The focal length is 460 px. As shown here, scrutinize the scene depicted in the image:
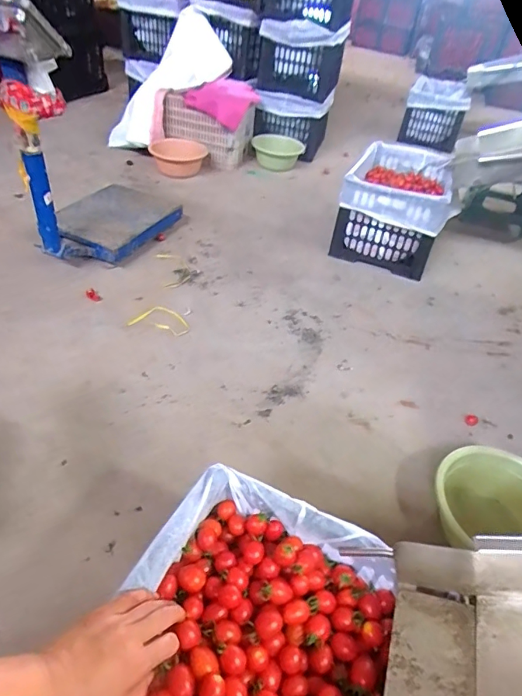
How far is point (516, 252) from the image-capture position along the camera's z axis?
1.84m

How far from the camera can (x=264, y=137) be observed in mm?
2223

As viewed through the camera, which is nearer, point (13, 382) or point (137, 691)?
point (137, 691)

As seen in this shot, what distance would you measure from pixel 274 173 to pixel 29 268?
1.23 meters

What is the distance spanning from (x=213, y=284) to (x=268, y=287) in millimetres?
175

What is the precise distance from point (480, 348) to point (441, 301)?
9.52 inches

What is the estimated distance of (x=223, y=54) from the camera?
224.3 cm

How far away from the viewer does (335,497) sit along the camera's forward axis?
0.93 metres

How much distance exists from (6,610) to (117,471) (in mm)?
284

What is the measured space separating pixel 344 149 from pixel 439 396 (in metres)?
1.80

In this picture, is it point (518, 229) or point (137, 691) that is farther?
point (518, 229)

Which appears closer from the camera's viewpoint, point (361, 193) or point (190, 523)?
point (190, 523)

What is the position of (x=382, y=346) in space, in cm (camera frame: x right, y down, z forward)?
(34.3, -0.4, 129.6)

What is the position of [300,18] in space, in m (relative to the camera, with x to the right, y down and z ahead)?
(0.171, -1.429, 1.998)

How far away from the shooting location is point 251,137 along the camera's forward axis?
2.20m

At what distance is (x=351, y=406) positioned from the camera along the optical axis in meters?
1.12

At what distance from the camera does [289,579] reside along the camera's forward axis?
564 mm

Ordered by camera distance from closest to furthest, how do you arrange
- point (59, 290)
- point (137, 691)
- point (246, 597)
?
point (137, 691) → point (246, 597) → point (59, 290)

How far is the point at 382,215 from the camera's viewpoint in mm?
1517

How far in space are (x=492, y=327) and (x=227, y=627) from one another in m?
1.23

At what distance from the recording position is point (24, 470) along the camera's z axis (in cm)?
90.6

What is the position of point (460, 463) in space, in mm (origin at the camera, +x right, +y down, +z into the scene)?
(400, 231, 920)

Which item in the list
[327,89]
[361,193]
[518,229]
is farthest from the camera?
[327,89]
